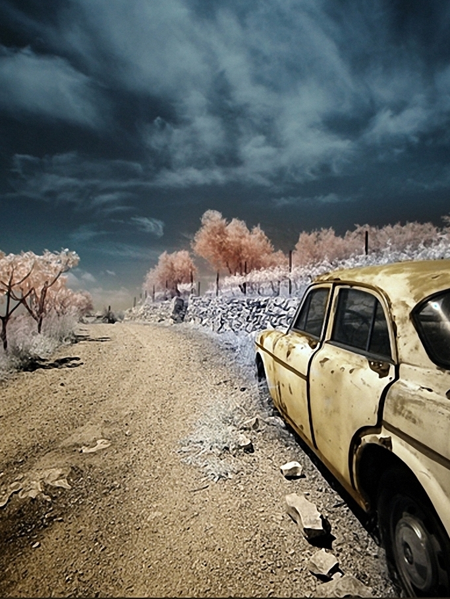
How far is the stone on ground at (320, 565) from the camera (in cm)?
172.8
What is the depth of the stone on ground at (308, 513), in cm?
204.1
